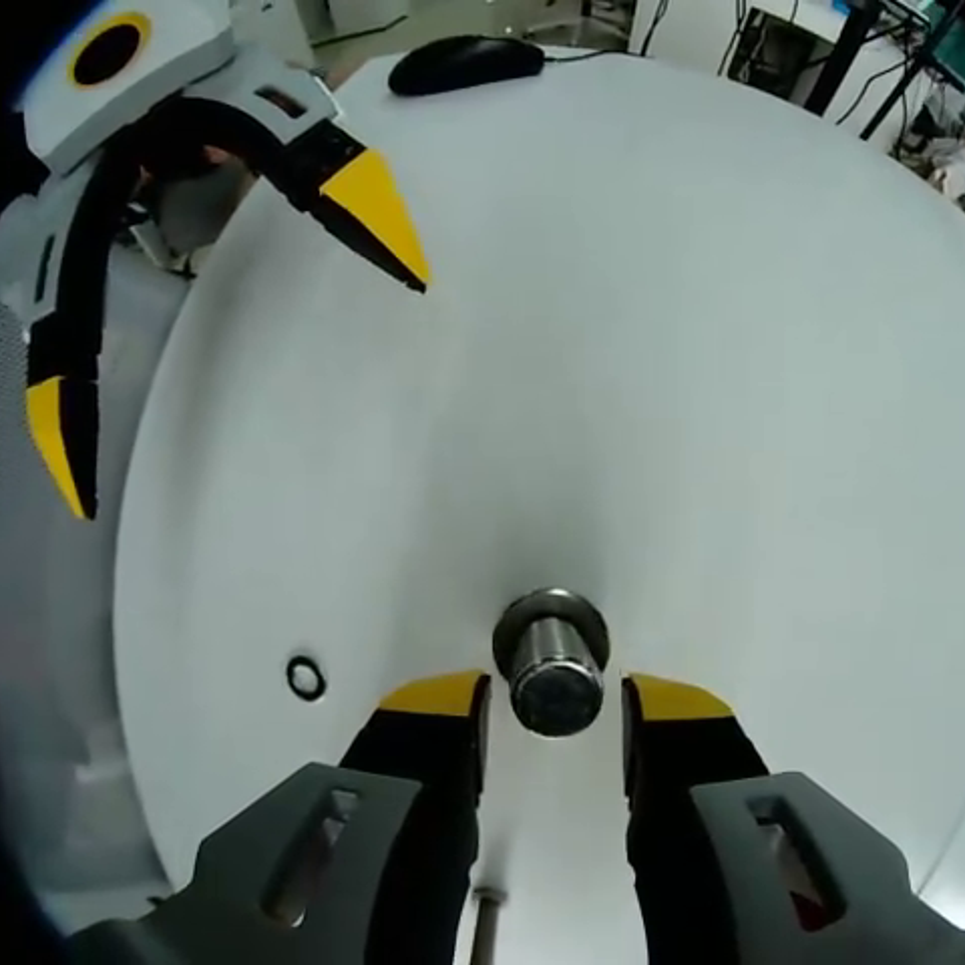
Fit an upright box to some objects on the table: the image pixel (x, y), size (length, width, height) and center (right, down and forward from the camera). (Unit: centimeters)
metal cylinder: [551, 646], [3.3, 2.5, 6.7], [1.7, 4.3, 10.6] cm

